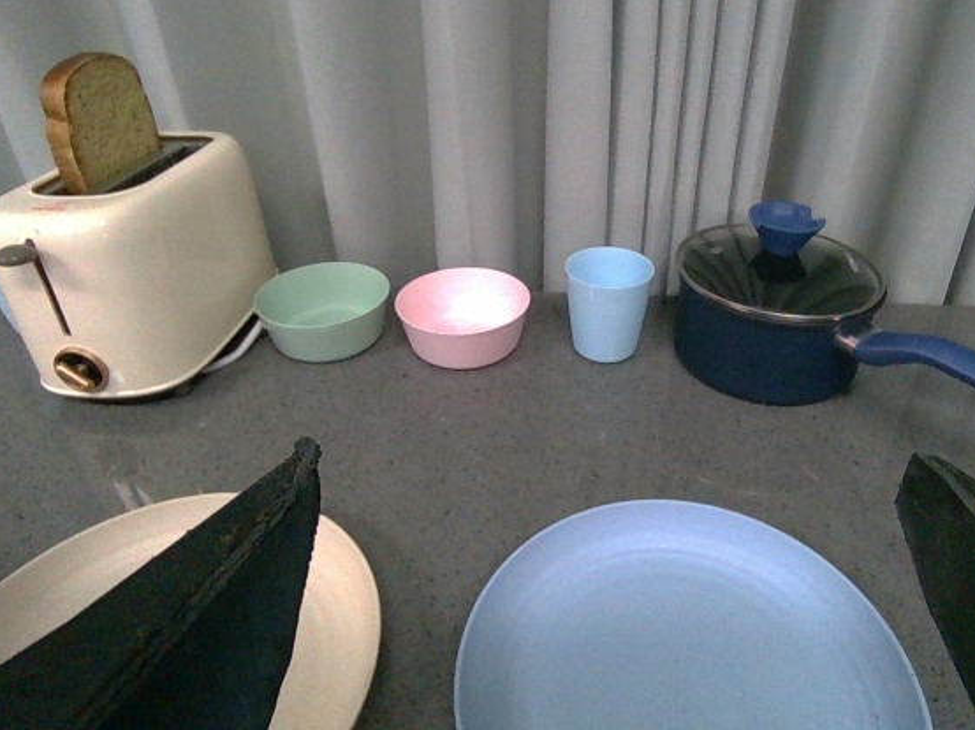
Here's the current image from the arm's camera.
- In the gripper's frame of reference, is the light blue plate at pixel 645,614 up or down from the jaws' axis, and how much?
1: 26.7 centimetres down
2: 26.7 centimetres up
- 1: 26.7 centimetres down
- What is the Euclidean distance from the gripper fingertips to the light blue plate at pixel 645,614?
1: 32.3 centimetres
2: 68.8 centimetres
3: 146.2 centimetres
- 1: 32.3 centimetres
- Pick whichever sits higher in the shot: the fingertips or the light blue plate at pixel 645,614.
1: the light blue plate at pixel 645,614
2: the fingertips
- 2: the fingertips
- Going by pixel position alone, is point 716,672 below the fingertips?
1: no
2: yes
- 2: yes
